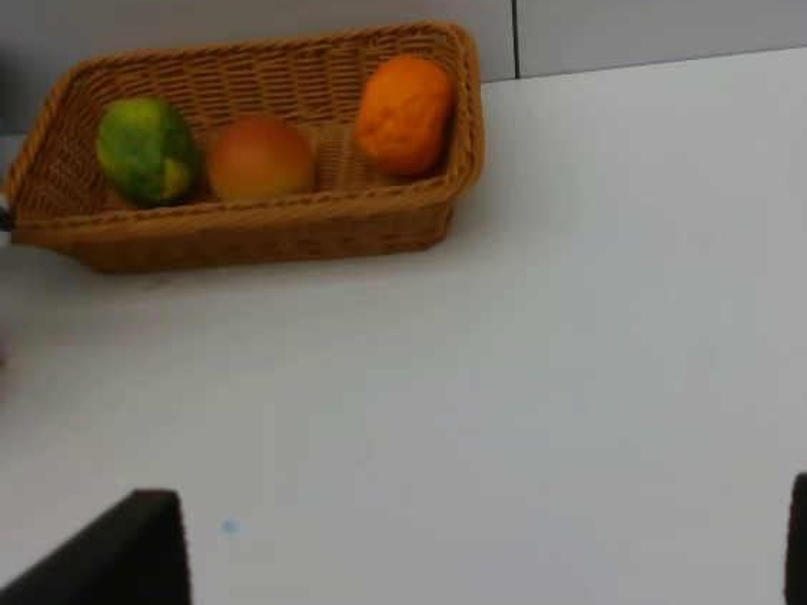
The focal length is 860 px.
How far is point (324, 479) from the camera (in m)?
0.44
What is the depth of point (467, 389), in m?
0.47
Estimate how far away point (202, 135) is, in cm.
63.8
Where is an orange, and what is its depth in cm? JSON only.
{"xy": [404, 115], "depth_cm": 52.8}
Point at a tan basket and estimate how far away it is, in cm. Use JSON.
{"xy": [259, 236], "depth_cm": 51.8}
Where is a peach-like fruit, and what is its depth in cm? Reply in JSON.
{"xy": [259, 158], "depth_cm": 53.5}
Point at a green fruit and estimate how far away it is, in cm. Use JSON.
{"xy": [146, 149], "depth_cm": 53.4}
